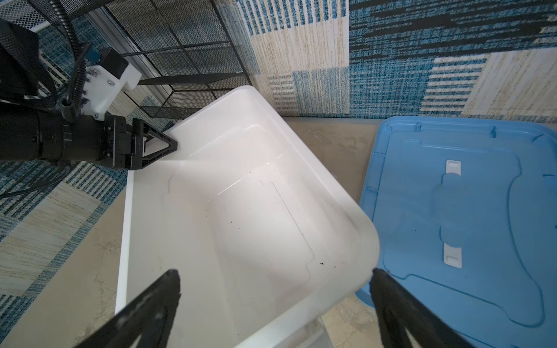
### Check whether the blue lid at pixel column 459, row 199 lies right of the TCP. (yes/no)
Yes.

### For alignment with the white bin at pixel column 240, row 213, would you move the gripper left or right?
Left.

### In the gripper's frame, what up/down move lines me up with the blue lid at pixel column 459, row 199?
Down by 0.081 meters.

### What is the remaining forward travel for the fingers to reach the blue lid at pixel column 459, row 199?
Approx. 0.180 meters.

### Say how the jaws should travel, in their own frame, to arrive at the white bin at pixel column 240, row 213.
Left by 0.066 meters, down by 0.164 meters, forward by 0.260 meters.

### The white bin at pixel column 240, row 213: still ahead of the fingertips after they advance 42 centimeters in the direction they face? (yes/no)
No.

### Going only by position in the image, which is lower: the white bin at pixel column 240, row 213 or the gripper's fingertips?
The gripper's fingertips.

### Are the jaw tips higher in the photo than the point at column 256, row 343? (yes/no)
Yes.

